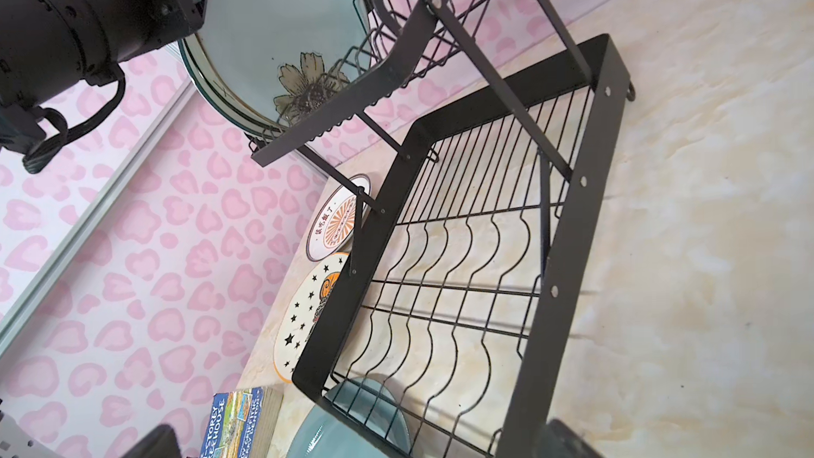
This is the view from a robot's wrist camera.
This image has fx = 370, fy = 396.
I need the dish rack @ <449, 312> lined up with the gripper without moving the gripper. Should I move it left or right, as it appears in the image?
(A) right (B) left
(B)
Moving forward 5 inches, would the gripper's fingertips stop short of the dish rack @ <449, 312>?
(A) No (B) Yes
(B)
